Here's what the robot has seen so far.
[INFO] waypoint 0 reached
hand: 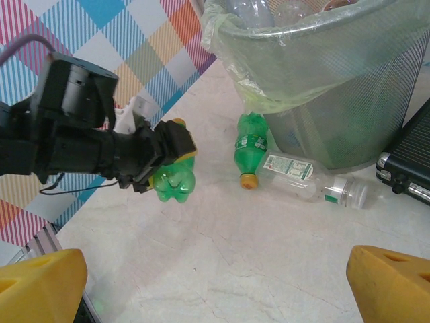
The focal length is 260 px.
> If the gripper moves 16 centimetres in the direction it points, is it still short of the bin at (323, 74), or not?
yes
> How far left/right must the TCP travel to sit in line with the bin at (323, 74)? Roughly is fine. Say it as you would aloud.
eleven centimetres to the right
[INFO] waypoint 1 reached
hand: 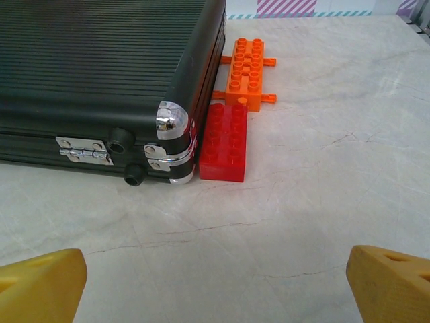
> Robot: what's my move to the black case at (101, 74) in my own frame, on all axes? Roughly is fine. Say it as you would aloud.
seven centimetres to the left, five centimetres up, eleven centimetres forward
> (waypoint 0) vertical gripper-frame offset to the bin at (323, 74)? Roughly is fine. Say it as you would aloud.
four centimetres up
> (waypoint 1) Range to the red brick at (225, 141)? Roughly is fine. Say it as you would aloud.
nineteen centimetres
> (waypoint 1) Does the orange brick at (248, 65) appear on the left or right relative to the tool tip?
right
